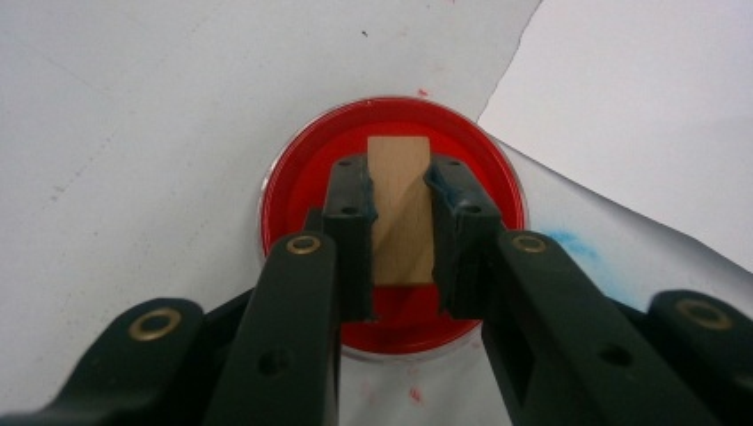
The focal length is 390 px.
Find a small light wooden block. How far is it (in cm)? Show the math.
Position in the image: (398, 155)
Endpoints: (398, 138), (404, 285)
Size in the image = √((404 - 398)² + (285 - 138)²) = 147 px
Physical size ≈ 3.9 cm
Distance = focal length · physical size / size in the image = 390 · 3.9 / 147 = 10.3 cm
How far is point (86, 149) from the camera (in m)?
0.131
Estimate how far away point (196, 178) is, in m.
0.129
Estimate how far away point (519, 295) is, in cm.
6.7
